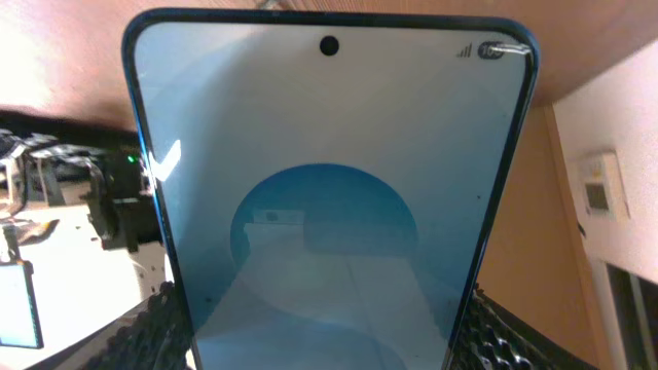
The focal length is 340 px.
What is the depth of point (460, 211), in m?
0.07
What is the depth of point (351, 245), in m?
0.08
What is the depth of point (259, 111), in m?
0.07
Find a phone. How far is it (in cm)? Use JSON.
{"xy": [330, 121], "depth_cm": 6.6}
